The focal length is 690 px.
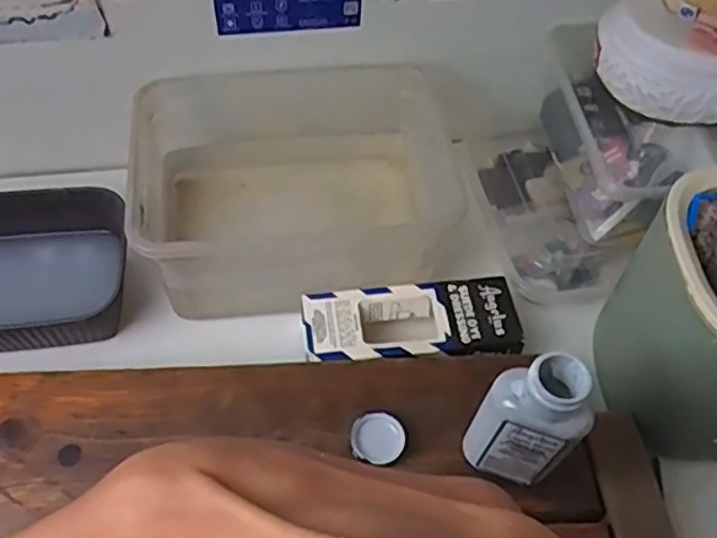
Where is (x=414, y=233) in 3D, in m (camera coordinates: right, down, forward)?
(0.036, -0.023, 0.454)

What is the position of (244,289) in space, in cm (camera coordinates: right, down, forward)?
(-7.7, 1.4, 46.5)

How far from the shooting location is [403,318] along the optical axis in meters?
0.475

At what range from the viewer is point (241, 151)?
1.757 ft

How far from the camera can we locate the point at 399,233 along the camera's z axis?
17.98 inches

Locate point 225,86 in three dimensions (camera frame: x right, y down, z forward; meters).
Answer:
(-0.099, -0.135, 0.506)

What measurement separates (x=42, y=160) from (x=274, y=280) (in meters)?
0.330

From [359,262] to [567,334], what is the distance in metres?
0.155

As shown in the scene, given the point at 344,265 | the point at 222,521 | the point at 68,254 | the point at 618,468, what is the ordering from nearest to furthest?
the point at 222,521 → the point at 618,468 → the point at 344,265 → the point at 68,254

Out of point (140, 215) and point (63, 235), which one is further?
point (63, 235)

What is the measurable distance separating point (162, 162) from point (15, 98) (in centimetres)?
14.4

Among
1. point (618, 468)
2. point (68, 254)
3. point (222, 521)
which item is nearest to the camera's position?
point (222, 521)

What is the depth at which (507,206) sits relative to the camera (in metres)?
0.522

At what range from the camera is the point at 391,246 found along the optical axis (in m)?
0.460

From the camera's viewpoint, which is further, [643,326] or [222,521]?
[643,326]

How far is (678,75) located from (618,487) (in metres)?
0.245

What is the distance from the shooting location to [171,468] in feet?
0.613

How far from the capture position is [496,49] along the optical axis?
520mm

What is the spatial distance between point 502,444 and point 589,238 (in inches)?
8.03

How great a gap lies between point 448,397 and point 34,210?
1.071 ft

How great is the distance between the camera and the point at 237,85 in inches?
20.02

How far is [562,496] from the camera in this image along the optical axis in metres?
0.391

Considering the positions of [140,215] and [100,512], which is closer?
[100,512]
